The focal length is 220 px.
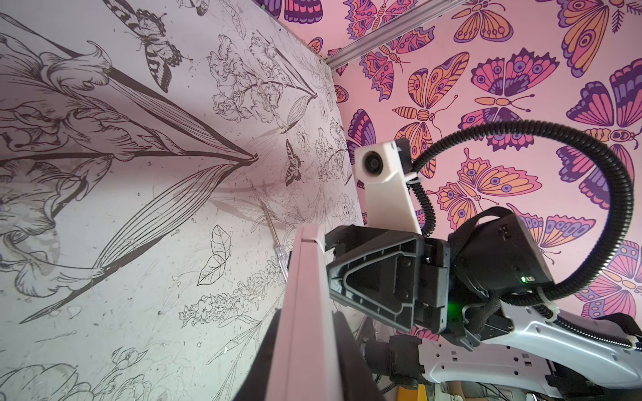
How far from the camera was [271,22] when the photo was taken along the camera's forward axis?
0.469 meters

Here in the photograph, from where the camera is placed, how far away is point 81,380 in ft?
0.522

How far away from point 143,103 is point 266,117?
0.660ft

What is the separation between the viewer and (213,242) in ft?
0.880

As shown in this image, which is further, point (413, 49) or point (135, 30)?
point (413, 49)

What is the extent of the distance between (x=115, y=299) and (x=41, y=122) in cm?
13.6

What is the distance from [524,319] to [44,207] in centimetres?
46.9

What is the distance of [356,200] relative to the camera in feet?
2.411

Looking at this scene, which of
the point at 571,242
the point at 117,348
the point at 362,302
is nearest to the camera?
the point at 362,302

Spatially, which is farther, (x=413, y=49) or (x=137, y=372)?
(x=413, y=49)

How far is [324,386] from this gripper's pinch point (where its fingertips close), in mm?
47

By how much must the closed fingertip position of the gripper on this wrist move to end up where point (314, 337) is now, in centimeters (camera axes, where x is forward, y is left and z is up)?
(-3.3, -0.2, 1.5)

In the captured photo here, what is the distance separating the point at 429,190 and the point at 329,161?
35.2 centimetres

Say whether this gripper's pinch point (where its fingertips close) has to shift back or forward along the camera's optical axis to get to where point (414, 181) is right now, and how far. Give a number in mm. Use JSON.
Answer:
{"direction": "forward", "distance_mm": 117}

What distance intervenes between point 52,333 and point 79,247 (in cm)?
5.4

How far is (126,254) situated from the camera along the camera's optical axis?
19.4 centimetres

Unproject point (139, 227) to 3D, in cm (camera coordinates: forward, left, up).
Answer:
(20.6, 15.3, -2.7)

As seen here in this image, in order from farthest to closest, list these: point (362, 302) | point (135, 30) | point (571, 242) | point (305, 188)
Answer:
point (571, 242), point (305, 188), point (135, 30), point (362, 302)

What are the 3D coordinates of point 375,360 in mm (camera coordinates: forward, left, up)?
(509, -151, -349)

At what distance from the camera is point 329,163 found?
23.62 inches

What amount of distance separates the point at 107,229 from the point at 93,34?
0.164 m

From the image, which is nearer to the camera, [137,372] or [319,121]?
[137,372]

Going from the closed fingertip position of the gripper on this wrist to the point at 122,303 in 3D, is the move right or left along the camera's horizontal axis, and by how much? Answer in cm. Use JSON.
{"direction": "left", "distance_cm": 15.2}

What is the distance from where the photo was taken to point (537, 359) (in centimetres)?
35.2

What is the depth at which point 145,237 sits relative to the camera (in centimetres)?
20.8

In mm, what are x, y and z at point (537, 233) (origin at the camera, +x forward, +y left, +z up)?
(600, -611, -94)

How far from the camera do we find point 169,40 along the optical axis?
263 millimetres
